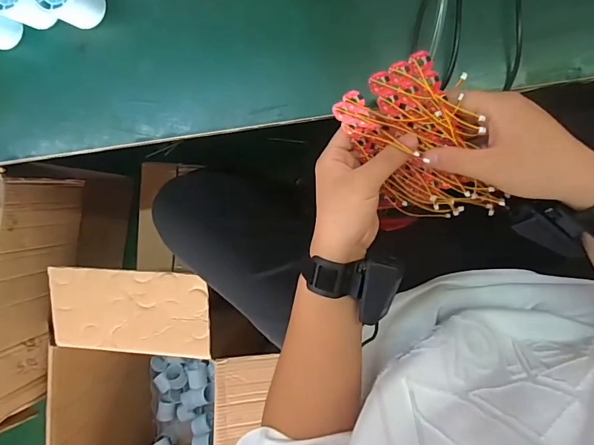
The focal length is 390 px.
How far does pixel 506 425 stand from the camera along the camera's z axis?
0.970ft

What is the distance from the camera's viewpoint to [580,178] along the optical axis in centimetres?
30.5

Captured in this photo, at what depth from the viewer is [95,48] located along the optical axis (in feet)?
1.484

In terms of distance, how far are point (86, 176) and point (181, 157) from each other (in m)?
0.294

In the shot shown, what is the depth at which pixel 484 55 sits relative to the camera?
0.391 m

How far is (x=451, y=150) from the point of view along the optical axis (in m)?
0.343

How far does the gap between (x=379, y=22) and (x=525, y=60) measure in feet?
0.528

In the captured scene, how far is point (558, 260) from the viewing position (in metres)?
0.418

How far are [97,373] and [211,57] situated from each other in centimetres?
87.5

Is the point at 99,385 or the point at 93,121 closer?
the point at 93,121

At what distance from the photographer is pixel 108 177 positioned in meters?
1.076

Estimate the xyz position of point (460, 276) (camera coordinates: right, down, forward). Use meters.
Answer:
(0.200, 0.063, 0.475)

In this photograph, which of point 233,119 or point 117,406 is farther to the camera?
point 117,406

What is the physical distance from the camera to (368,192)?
354mm

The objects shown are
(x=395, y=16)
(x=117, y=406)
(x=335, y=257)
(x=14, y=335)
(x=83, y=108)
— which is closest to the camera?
(x=335, y=257)

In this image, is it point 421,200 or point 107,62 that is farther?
point 107,62

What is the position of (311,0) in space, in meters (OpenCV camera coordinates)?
(0.018, -0.256, 0.421)

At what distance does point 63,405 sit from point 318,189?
0.861 m

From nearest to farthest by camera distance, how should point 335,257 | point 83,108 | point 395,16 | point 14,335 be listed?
point 335,257, point 395,16, point 83,108, point 14,335

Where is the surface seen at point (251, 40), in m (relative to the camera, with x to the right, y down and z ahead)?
(-0.052, -0.213, 0.436)

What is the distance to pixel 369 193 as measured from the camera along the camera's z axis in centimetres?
35.5

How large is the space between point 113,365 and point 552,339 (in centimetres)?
100.3

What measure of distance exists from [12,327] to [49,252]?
17.2cm
